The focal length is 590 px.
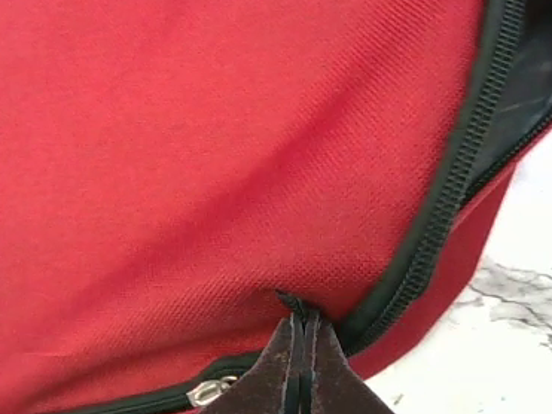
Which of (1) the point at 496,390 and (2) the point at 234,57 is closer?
(2) the point at 234,57

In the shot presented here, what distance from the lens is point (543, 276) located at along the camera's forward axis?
229mm

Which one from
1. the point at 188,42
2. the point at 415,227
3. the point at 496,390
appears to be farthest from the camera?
the point at 496,390

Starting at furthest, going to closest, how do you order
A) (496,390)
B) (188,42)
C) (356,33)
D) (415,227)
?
(496,390) > (188,42) > (356,33) > (415,227)

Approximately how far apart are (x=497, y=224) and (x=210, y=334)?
13.9 cm

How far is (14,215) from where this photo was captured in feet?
0.649

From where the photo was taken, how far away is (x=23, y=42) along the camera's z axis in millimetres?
211

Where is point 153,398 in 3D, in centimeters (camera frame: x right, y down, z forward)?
(-3.4, 5.4, 16.5)

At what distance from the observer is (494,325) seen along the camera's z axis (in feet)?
0.769

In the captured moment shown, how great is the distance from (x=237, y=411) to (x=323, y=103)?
98 mm

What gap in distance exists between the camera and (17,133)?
8.03 inches

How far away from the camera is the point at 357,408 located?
3.37 inches

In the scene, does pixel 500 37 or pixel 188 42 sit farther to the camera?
pixel 188 42

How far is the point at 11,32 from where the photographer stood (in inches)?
8.42

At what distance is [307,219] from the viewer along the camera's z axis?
153 mm

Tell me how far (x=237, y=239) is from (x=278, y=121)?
35 millimetres

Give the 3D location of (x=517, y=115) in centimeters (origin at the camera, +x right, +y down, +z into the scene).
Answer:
(6.4, -2.5, 15.3)

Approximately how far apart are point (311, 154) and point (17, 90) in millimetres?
110

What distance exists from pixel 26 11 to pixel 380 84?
0.131m

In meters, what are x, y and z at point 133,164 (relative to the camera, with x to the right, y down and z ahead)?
(-0.043, -0.013, 0.184)

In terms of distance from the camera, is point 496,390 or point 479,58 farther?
point 496,390

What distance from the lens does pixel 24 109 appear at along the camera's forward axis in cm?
20.5

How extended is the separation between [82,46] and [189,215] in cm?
7.4
